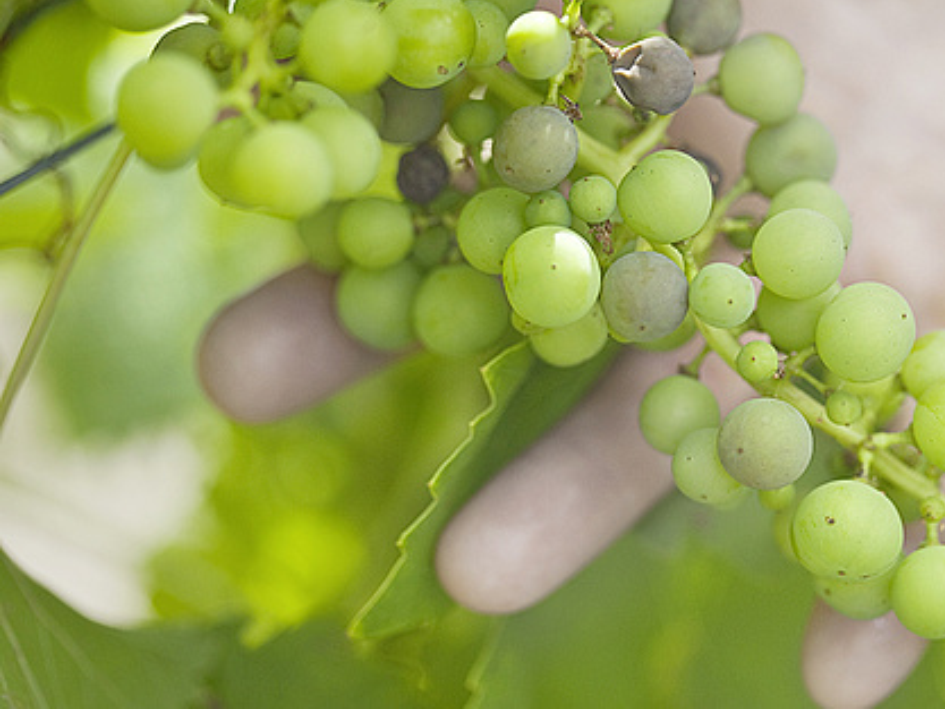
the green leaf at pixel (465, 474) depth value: 10.1 inches
